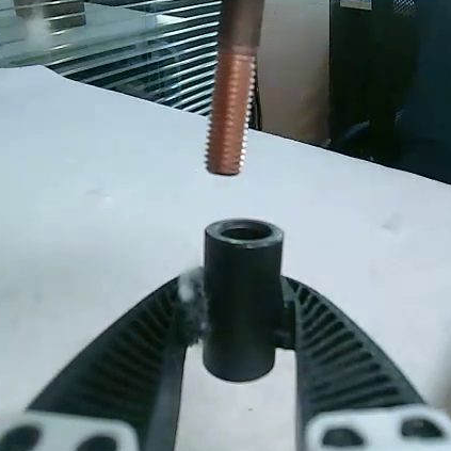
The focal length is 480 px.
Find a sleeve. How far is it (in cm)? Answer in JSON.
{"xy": [243, 260], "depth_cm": 11.4}
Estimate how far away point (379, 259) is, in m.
0.330
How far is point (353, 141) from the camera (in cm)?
72.8
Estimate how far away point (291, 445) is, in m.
0.221
